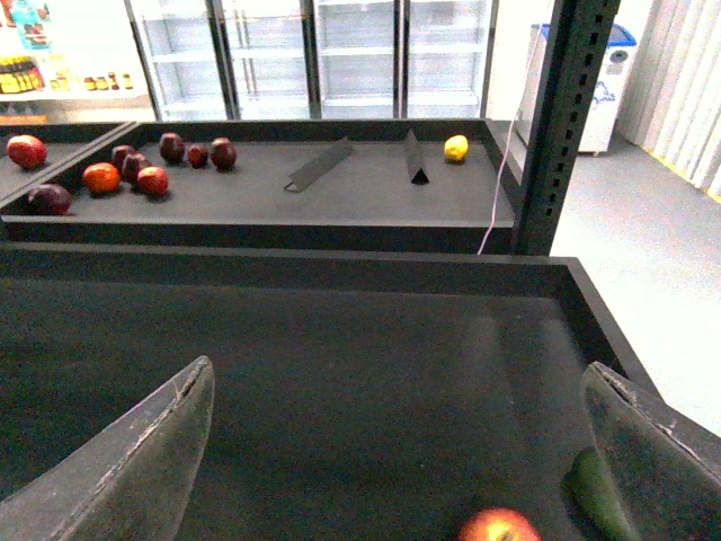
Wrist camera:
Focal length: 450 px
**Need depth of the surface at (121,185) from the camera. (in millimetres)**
1226

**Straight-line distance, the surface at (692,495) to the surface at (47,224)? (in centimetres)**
112.2

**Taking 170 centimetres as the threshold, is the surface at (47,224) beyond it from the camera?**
No

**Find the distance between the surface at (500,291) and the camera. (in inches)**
30.7

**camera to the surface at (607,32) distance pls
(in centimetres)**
56.9

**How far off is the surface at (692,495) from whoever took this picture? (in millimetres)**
71

